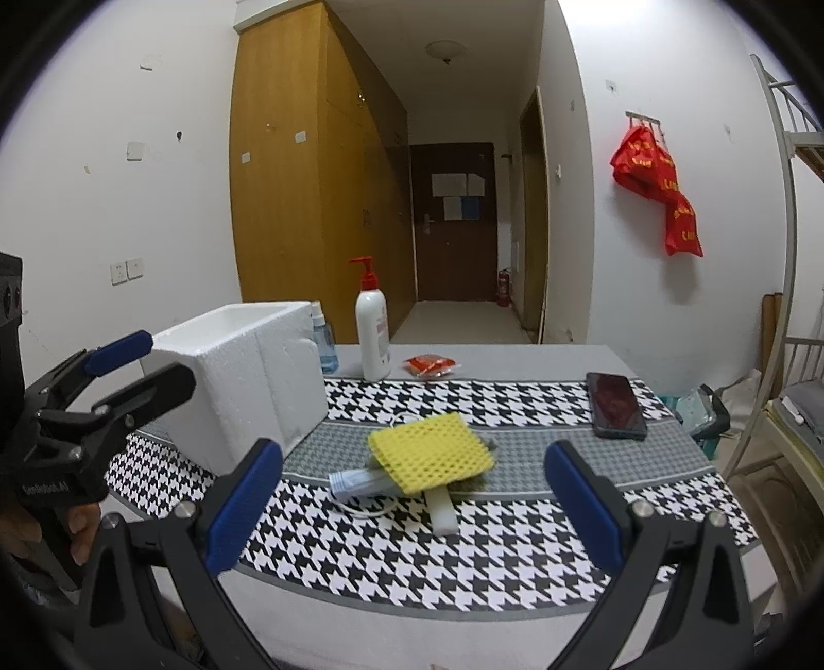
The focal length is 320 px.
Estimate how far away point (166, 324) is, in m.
1.111
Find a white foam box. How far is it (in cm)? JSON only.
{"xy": [242, 377], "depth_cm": 27.3}
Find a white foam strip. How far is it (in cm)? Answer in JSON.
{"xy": [442, 508], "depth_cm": 26.0}
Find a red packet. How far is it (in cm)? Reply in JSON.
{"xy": [430, 365], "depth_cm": 51.0}
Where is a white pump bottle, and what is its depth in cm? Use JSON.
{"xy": [374, 335], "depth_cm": 48.9}
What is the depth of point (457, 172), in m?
3.425
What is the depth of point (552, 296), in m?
1.917
